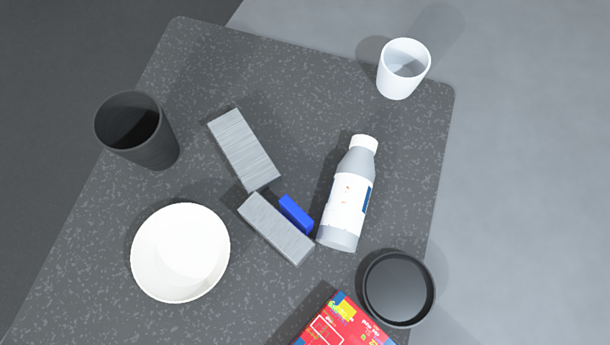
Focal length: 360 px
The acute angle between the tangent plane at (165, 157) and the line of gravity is 8°.
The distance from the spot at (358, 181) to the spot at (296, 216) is 3.0 inches.
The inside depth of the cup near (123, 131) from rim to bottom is 3.2 inches.
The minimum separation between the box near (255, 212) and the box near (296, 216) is 0.2 inches.
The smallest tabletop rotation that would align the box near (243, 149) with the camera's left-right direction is 58°.
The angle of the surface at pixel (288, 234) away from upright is 90°.
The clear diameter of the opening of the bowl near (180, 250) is 3.8 inches.
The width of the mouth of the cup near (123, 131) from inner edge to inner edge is 2.4 inches.
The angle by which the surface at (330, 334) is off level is 0°.
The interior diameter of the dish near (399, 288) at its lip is 2.8 inches.
